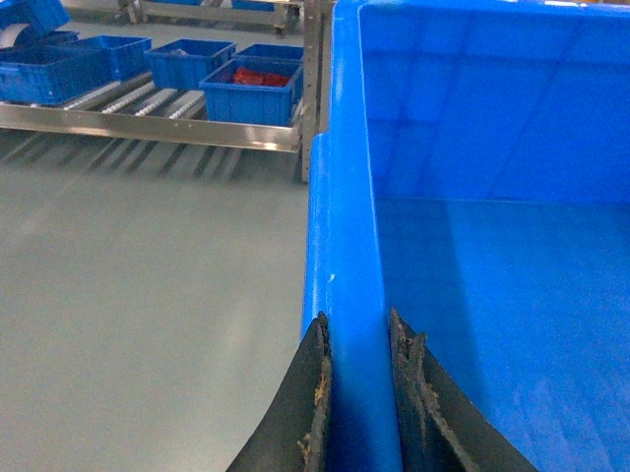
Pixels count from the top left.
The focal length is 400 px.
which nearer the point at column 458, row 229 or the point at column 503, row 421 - the point at column 503, row 421
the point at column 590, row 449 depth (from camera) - 22.5 cm
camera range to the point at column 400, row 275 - 29.5 cm
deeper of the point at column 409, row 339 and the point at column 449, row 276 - the point at column 449, row 276
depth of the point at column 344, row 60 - 18.3 cm
